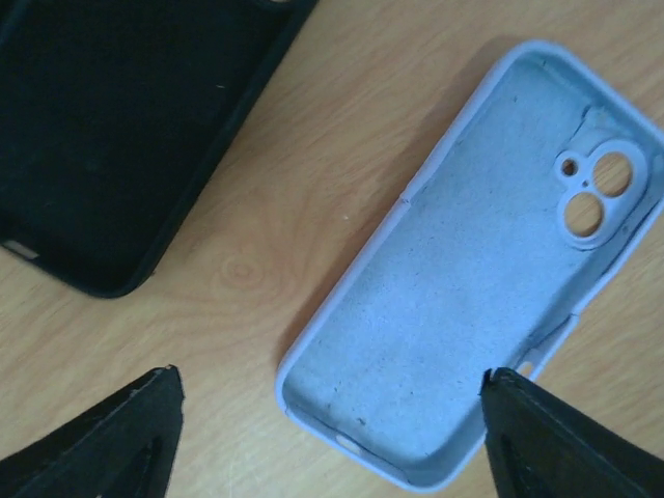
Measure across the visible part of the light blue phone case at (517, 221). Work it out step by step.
Actual span ≈ 15.4 cm
Opposite edges: (349, 455), (613, 89)
Apparent span = √((613 − 349)² + (455 − 89)²) = 451 px
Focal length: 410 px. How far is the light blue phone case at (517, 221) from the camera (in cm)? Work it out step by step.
Distance from the camera = focal length × actual span / apparent span = 410 × 15.4 / 451 = 14.0 cm
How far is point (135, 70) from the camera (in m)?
0.126
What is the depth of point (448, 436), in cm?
15.4
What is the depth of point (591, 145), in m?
0.144
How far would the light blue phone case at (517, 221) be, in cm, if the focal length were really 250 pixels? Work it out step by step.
Distance from the camera = focal length × actual span / apparent span = 250 × 15.4 / 451 = 8.5 cm
